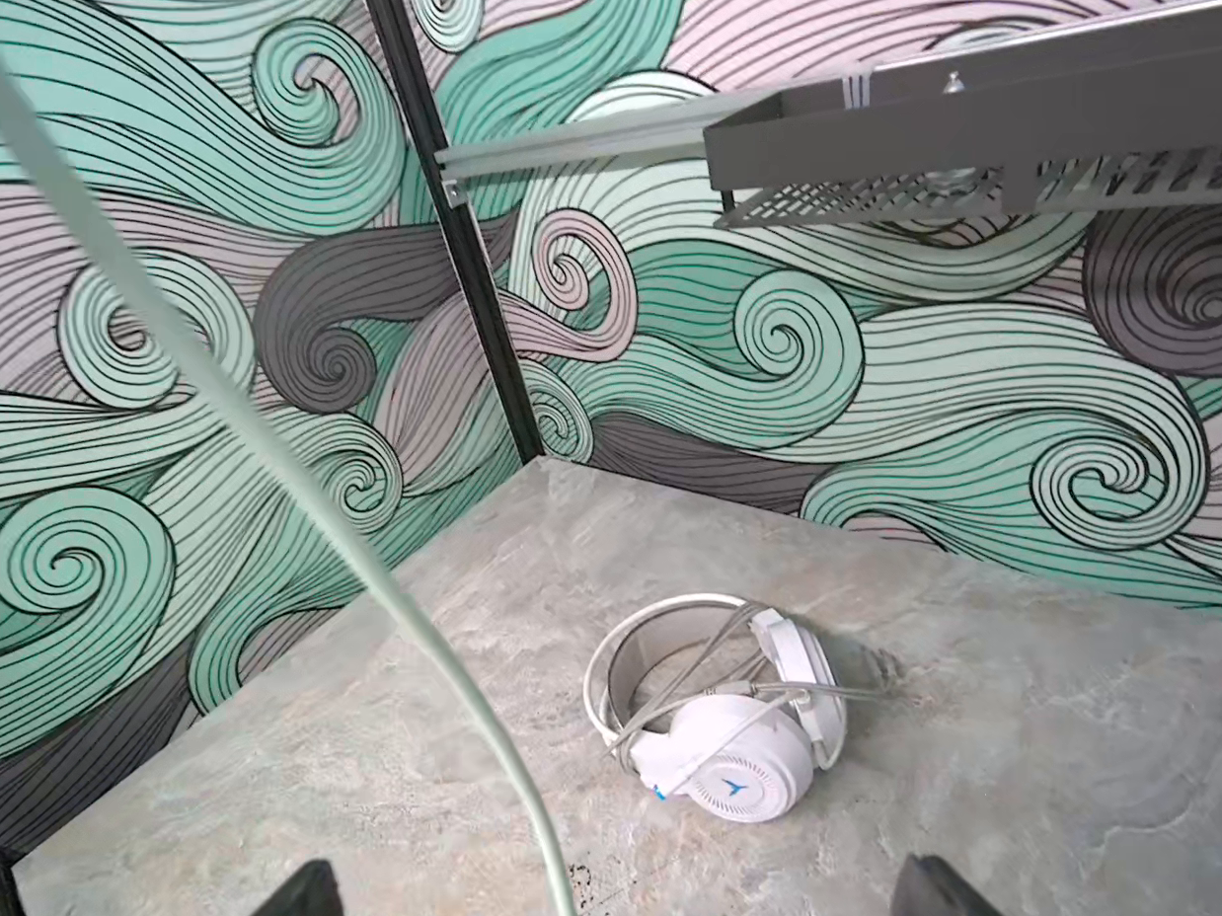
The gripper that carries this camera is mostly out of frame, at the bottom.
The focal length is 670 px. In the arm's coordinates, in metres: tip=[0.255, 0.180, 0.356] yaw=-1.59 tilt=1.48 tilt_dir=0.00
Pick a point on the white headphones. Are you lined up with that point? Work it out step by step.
White headphones: pixel (750, 733)
Where the gripper would land if lowered straight down: below the picture
Gap right in the picture ~ 0.040 m
Gap up in the picture ~ 0.238 m
Picture right, in the arm's axes = (cos(yaw), sin(yaw)) = (cos(-1.59), sin(-1.59)) = (-0.019, -1.000)
Picture up, in the arm's axes = (-sin(yaw), cos(yaw)) = (1.000, -0.019)
Move = gap right * picture right + gap up * picture up = 0.040 * (-0.019, -1.000) + 0.238 * (1.000, -0.019) = (0.237, -0.045) m
Goal = tip + move = (0.255, 0.180) + (0.237, -0.045) = (0.492, 0.135) m
Length of the move = sqrt(0.237**2 + (-0.045)**2) = 0.241 m
Lined up (within 0.02 m)? 0.241 >= 0.02, so no
